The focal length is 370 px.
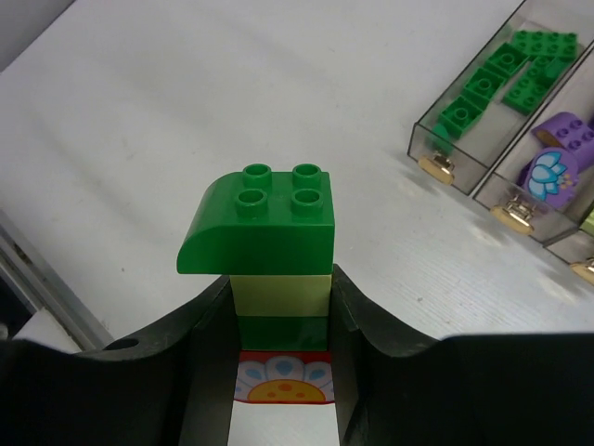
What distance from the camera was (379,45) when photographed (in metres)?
0.445

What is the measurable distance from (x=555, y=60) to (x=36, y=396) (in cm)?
49.1

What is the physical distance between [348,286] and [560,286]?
0.323 meters

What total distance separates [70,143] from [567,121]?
0.583 m

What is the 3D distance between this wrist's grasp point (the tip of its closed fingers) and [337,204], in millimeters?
256

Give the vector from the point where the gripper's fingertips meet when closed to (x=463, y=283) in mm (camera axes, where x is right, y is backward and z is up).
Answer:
(165, -205, -37)

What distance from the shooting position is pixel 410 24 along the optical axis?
1.464 feet

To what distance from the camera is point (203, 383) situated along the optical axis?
0.080 m

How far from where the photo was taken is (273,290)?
11.8 centimetres

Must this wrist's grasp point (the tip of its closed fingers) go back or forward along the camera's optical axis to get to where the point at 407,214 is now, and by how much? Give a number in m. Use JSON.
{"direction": "forward", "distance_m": 0.233}

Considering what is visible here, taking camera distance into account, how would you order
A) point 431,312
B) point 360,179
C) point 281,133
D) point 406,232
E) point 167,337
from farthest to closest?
1. point 281,133
2. point 360,179
3. point 406,232
4. point 431,312
5. point 167,337

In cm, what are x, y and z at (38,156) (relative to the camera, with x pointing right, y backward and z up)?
(-34.8, -48.4, 9.2)

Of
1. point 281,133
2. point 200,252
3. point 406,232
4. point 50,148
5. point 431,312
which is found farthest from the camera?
point 50,148

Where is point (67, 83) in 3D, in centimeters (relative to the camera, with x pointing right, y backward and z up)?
(-32.8, -51.3, 20.1)

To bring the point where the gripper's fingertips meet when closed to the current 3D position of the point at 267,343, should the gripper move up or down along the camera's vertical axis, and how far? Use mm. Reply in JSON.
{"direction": "down", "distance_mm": 23}

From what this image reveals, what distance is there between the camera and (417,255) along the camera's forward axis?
0.369 meters

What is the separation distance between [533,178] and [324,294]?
31.0 cm

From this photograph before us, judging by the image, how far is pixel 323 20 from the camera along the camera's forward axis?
0.469m

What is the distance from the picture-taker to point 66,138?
48.5 centimetres

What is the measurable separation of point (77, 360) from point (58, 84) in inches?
24.05

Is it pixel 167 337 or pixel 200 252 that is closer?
pixel 167 337

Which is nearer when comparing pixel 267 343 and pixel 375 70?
pixel 267 343

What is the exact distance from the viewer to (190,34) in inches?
19.68

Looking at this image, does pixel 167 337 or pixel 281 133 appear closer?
pixel 167 337

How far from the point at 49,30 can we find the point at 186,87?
0.268m

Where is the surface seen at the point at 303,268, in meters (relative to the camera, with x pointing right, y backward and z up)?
(0.002, -0.113, -0.013)

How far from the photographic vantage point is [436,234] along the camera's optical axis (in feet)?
1.218
